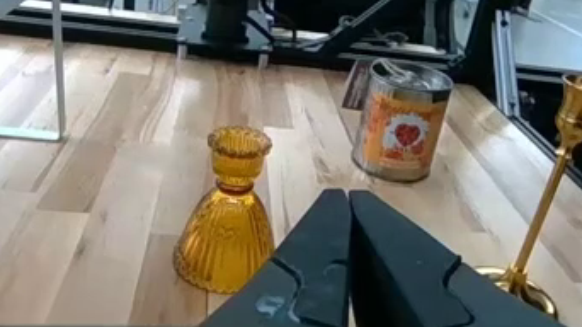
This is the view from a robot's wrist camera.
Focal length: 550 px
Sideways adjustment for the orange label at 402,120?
right: 3.2 in
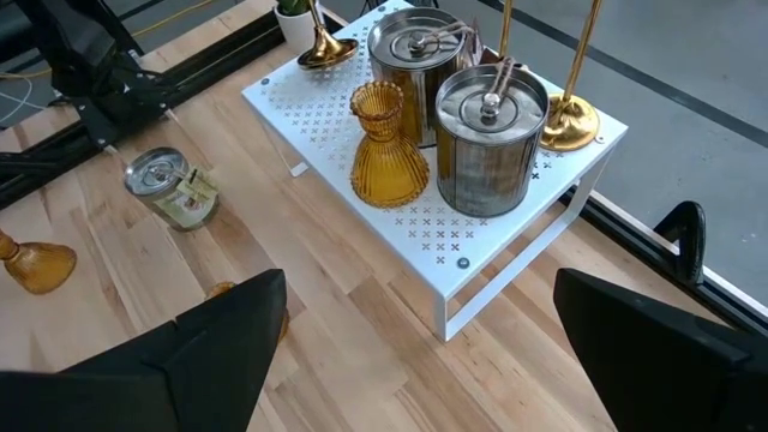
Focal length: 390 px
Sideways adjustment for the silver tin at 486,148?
right: 2.0 in
